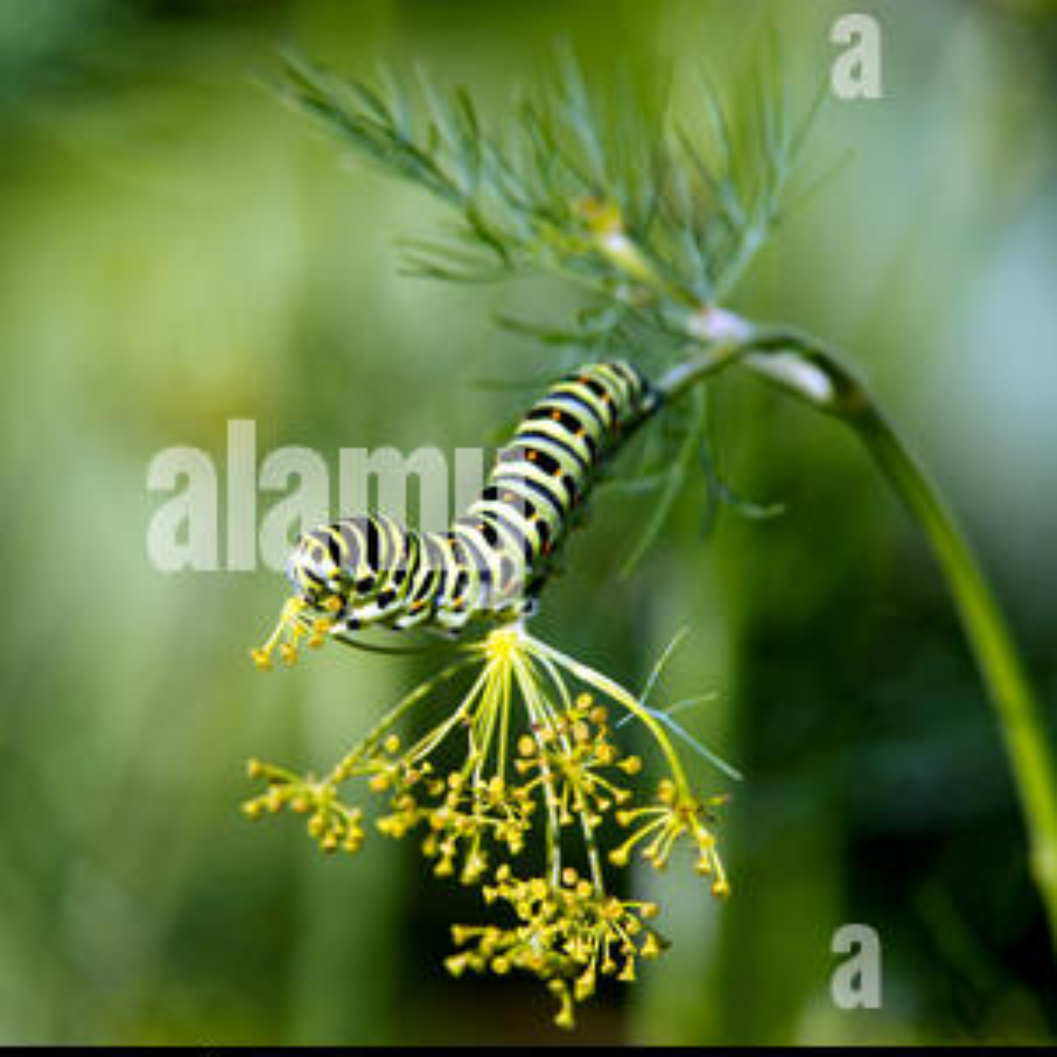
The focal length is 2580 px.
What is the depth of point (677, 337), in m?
0.260
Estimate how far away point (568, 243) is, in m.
0.256
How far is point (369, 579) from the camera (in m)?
0.215
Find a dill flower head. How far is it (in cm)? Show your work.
Pixel: (516, 806)
Edges: (257, 656), (726, 894)
Size in pixels = √((726 − 257)² + (894 − 656)²) = 526 px
True size ≈ 4.6 cm
Depth = focal length × true size ÷ size in pixels = 2580 × 4.6 ÷ 526 = 22.6 cm
